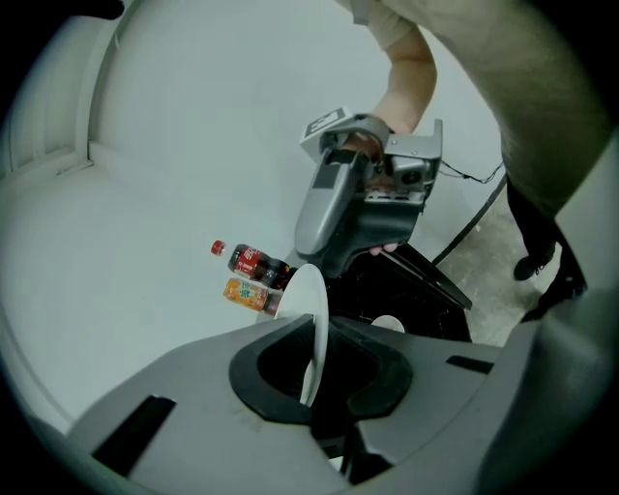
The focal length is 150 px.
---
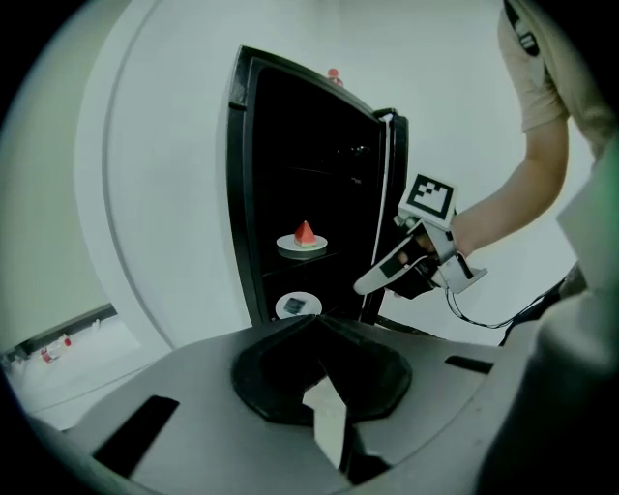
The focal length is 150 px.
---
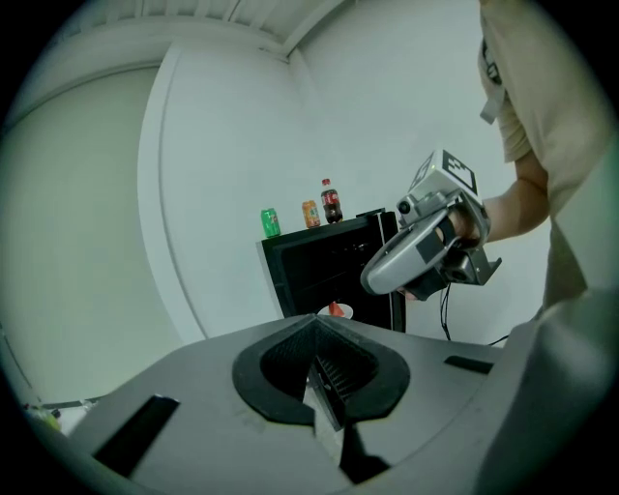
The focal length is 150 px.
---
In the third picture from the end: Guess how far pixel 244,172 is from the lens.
554 millimeters

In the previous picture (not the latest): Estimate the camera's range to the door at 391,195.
343 millimeters

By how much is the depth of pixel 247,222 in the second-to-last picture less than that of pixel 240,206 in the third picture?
430 millimeters

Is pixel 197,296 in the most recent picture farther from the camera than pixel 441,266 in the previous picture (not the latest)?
Yep

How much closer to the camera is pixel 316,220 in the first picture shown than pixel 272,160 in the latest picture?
601 millimeters

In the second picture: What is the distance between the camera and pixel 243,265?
200 millimeters

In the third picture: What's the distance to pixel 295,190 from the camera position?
802 millimeters

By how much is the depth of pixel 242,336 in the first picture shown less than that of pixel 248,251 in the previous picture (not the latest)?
125 millimeters

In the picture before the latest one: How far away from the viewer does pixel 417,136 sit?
494 millimeters

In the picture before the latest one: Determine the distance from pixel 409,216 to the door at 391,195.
239 millimeters

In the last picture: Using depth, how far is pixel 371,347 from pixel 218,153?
813 millimeters

